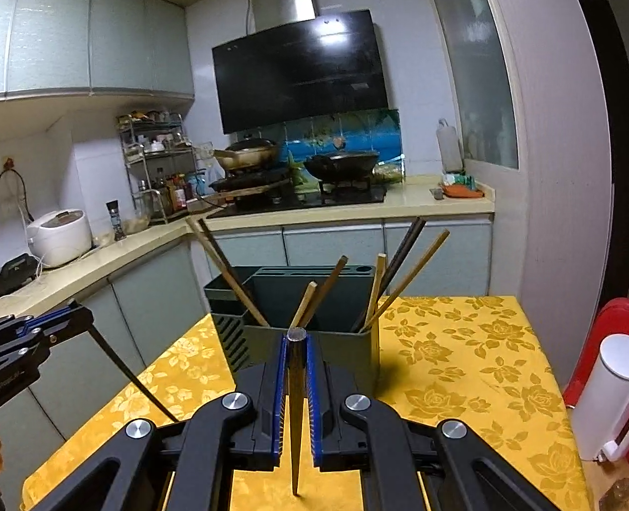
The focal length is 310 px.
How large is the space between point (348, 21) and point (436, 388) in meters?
1.495

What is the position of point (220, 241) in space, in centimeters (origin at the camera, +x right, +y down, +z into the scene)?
(-37.6, -5.9, 120.4)

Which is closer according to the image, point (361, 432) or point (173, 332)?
point (361, 432)

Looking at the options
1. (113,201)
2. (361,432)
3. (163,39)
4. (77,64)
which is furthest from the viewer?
(163,39)

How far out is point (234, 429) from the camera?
6.5 centimetres

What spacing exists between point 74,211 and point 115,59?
0.721m

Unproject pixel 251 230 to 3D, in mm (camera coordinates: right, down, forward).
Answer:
(-237, -95, 1154)

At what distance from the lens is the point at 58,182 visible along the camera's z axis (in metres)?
1.075

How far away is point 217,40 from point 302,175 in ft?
3.226

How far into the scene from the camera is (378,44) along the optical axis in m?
1.263

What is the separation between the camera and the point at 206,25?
1.396 meters

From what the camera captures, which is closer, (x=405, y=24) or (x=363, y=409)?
(x=363, y=409)

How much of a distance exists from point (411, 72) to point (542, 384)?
4.768 ft

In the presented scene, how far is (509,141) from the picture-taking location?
694mm

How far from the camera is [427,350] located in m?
0.443

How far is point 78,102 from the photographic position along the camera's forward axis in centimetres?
90.1

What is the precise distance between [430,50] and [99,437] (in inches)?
70.92

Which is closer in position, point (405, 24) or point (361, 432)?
point (361, 432)

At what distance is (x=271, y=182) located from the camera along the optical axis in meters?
1.296

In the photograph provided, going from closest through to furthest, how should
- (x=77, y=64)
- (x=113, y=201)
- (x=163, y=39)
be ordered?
(x=77, y=64)
(x=113, y=201)
(x=163, y=39)

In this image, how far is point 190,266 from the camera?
126.4cm

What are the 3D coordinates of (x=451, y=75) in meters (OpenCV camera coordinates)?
(0.681, -0.884, 1.220)

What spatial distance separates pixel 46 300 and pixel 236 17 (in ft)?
5.542
